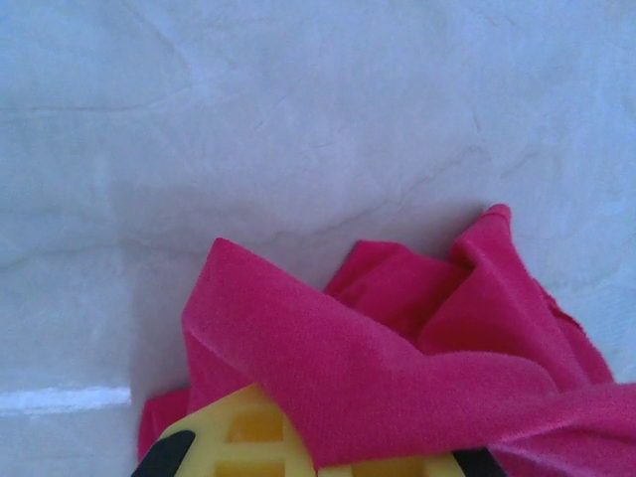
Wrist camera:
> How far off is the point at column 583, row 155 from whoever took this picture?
I'd estimate 288 mm.
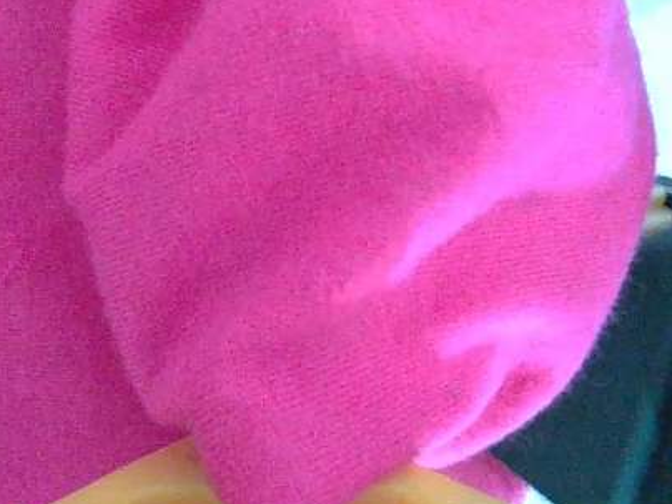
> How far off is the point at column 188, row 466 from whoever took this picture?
I'd estimate 75 mm.
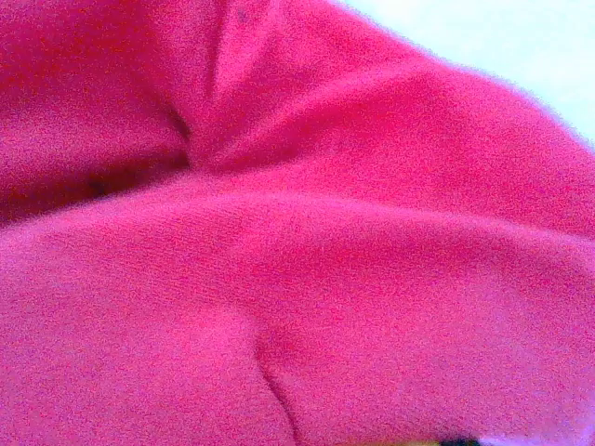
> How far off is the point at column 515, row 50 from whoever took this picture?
I'd estimate 134 mm.
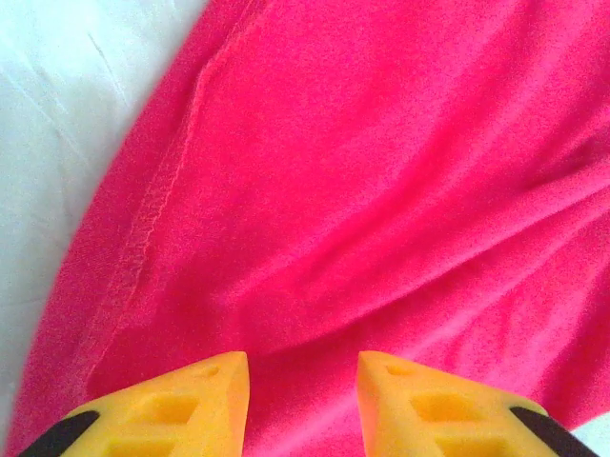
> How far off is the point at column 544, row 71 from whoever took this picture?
I'd estimate 165 mm.
